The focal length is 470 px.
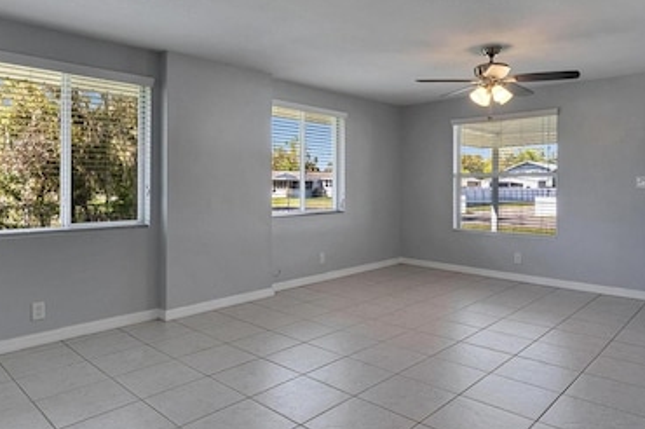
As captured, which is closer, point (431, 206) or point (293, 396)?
point (293, 396)

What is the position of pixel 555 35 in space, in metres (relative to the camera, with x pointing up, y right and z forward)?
(1.45, 1.88, 3.68)

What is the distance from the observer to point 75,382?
10.00ft

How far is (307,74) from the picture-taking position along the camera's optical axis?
5.13 metres

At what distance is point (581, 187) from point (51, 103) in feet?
18.2

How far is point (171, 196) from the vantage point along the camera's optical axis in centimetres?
434

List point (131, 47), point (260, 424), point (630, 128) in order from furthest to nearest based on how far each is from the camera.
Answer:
point (630, 128) → point (131, 47) → point (260, 424)

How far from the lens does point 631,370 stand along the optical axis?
10.6 feet

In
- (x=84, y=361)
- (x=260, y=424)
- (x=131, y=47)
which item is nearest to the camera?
(x=260, y=424)

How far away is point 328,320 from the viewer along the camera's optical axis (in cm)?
442

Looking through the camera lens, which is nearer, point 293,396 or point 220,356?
point 293,396

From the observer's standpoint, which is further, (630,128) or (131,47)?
(630,128)

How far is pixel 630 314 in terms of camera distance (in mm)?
4559

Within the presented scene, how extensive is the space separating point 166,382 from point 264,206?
8.04 ft

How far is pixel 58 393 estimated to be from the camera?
9.52 feet

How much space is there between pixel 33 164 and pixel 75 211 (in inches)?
19.6

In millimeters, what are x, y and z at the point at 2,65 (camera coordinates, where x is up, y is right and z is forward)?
(1124, -2396, 3428)

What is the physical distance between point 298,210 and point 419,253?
223 centimetres

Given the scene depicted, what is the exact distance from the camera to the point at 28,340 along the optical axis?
12.0 feet

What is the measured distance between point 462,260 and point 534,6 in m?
4.10

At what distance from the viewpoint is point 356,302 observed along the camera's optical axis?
5054mm

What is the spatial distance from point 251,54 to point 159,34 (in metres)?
0.91

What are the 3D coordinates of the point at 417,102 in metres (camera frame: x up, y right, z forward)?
(1.66, 1.39, 6.72)
